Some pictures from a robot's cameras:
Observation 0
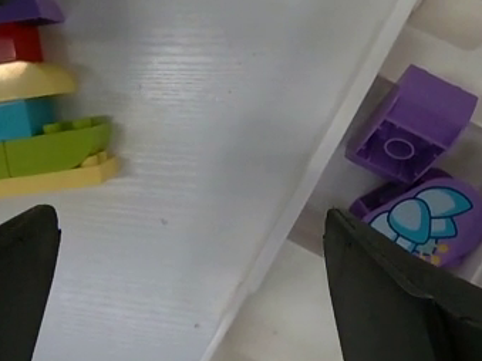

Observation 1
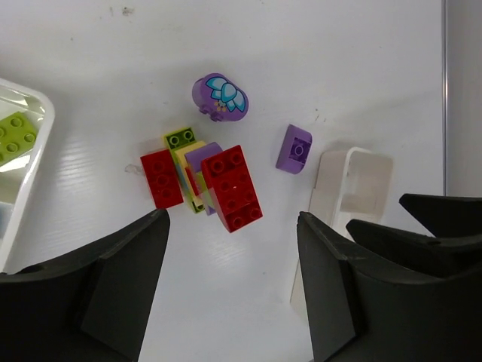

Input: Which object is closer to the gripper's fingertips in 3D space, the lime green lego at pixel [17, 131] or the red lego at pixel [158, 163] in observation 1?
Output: the red lego
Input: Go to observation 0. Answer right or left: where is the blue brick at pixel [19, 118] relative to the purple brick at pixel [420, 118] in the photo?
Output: left
